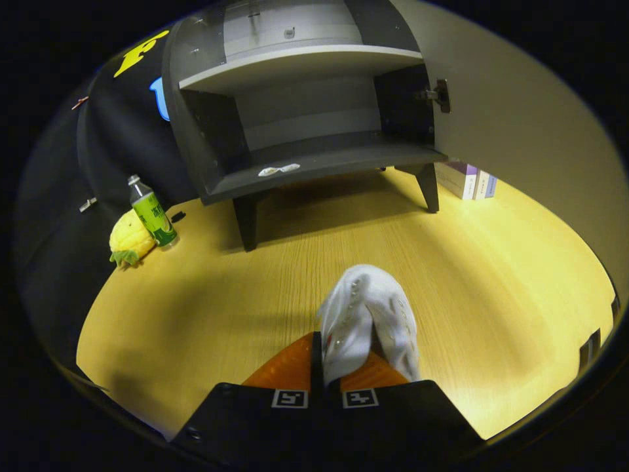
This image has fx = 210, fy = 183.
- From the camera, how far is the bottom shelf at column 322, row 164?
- 26.2 centimetres
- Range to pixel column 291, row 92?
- 38.6 centimetres
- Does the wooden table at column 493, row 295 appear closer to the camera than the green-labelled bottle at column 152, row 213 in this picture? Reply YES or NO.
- YES
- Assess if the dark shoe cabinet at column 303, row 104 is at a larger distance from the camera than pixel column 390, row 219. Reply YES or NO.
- YES
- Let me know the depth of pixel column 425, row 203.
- 36.4 centimetres
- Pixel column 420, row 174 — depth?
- 29.7 centimetres
